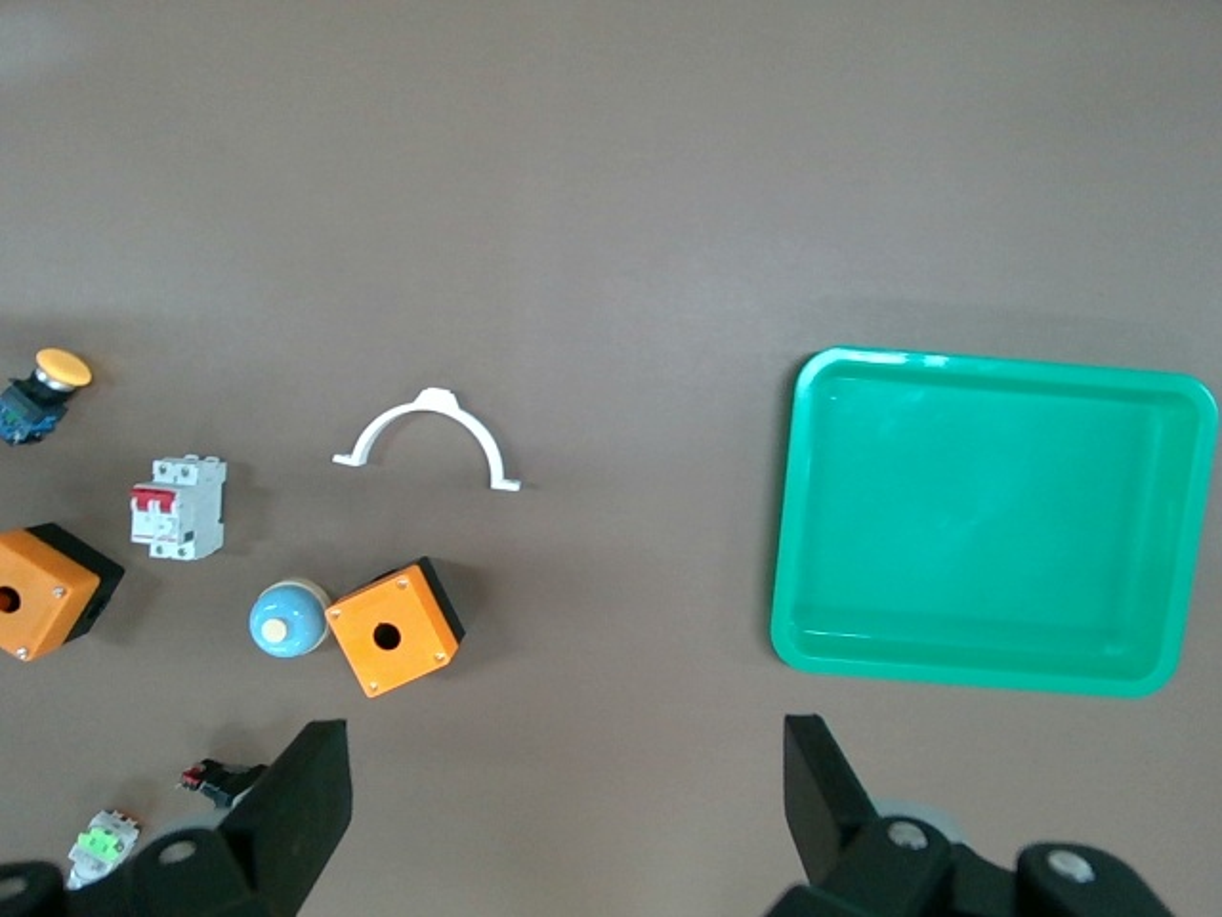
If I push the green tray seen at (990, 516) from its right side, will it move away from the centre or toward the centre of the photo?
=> toward the centre
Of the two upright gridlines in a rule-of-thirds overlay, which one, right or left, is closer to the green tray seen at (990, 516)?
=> right
